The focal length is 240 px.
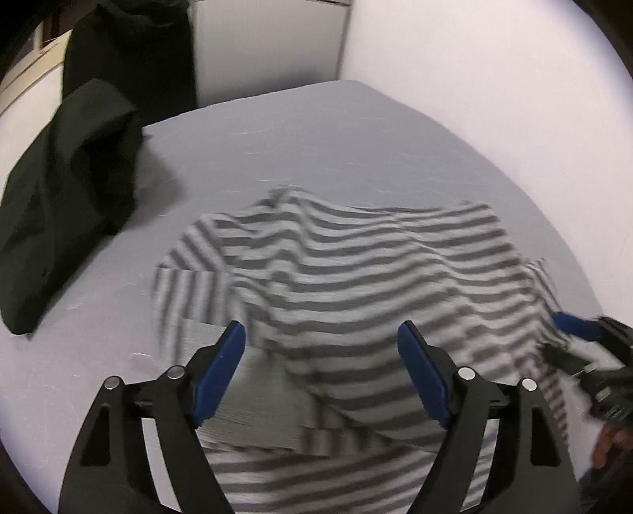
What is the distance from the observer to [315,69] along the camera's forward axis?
0.636 m

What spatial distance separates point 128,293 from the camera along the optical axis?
6.89 inches

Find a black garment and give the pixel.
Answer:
[67,206]

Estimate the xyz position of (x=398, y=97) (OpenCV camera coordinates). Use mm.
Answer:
(235, -481, 567)

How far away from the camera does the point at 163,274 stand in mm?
182

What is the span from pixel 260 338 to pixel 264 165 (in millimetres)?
233

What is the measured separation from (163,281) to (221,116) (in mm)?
396

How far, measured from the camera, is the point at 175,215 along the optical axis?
236 millimetres

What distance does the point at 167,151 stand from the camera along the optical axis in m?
0.313

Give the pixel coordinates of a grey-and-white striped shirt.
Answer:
(355, 269)

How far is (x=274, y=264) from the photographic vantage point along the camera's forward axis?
0.206 meters

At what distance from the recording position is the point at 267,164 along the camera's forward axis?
308 millimetres

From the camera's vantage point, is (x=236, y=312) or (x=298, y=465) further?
(x=236, y=312)

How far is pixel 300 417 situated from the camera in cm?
14.0

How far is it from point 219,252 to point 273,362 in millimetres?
100

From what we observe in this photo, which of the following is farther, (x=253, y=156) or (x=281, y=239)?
(x=253, y=156)

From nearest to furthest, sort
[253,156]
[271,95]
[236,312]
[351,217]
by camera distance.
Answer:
[236,312] < [351,217] < [253,156] < [271,95]

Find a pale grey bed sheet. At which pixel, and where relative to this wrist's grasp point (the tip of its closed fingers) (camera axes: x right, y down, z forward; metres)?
(316, 138), offset (-0.003, -0.237, 0.235)

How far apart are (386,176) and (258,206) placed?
0.593 ft

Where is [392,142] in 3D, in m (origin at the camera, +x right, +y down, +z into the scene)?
(0.132, -0.215, 0.387)
